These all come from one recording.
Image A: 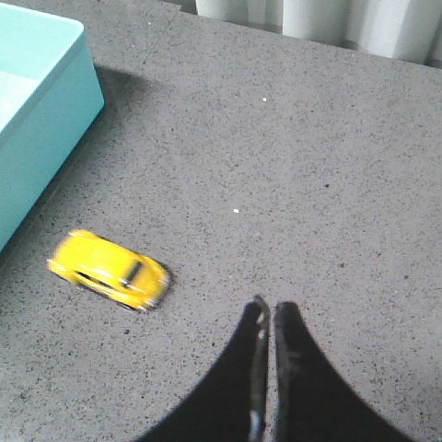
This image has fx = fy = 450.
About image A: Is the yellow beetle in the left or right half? Left.
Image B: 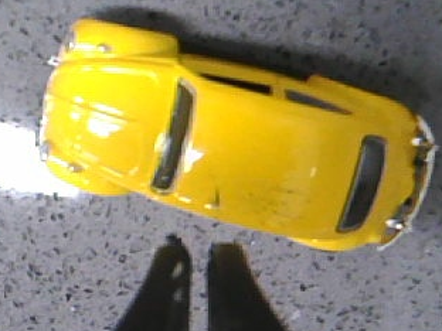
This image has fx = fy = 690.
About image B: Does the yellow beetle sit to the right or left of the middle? Right.
